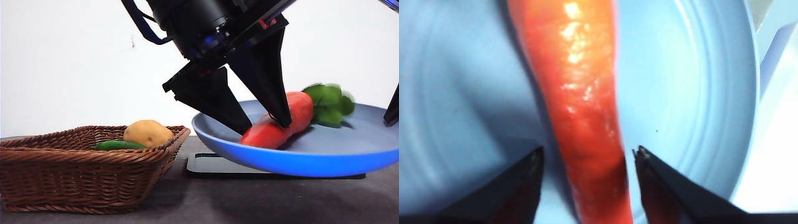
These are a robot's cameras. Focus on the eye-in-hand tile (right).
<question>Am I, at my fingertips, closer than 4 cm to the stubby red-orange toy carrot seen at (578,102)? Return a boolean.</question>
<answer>true</answer>
